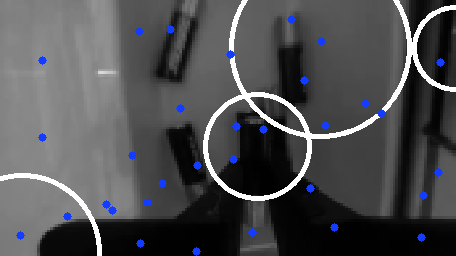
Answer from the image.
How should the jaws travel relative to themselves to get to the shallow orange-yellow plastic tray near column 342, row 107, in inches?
2 inches right, 1 inch up, 1 inch forward
